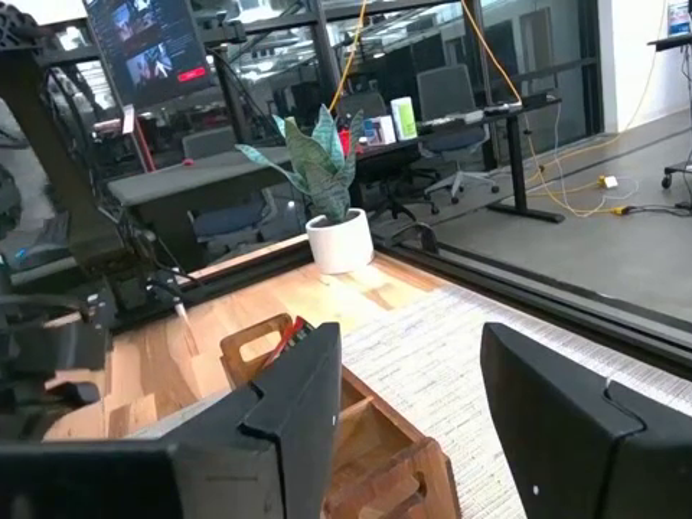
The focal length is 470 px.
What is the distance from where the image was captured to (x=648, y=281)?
2.050 meters

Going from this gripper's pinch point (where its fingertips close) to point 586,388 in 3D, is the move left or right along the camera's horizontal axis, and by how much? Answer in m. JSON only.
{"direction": "right", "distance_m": 0.020}

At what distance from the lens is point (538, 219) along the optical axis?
10.157 ft

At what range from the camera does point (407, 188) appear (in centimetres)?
364.8

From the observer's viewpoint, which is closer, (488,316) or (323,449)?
(323,449)

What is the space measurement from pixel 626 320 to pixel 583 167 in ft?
13.116

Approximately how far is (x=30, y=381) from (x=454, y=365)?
13.54 inches

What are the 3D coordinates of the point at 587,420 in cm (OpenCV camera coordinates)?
(3.3, 2.2, 6.2)

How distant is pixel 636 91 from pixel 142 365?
5029mm

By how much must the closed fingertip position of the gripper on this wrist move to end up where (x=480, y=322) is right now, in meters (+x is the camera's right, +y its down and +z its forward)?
(0.123, 0.046, 0.369)

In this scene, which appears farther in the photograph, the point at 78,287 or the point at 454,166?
the point at 454,166

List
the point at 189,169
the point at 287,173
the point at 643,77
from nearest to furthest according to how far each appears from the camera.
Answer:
the point at 287,173 < the point at 189,169 < the point at 643,77

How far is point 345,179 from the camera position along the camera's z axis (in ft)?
2.289

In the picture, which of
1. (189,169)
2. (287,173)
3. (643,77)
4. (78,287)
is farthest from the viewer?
(643,77)

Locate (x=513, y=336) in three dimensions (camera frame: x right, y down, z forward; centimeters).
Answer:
(3.4, 1.6, 9.3)

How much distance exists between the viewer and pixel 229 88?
4.672 ft

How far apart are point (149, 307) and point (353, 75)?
3.403 metres

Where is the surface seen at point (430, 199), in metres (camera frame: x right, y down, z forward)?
(0.645, -0.455, 3.541)

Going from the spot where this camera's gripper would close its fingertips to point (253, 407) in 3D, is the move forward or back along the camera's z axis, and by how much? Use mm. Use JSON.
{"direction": "back", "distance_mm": 41}

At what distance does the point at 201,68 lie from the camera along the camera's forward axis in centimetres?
104.4

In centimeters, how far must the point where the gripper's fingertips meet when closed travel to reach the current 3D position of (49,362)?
34.6

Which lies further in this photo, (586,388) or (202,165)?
(202,165)

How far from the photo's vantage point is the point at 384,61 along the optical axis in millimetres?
3732

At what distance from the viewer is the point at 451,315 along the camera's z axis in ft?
1.661

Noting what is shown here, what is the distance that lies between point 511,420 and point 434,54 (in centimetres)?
412.0

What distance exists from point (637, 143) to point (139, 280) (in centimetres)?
475.1

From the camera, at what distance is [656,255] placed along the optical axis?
2.252 meters
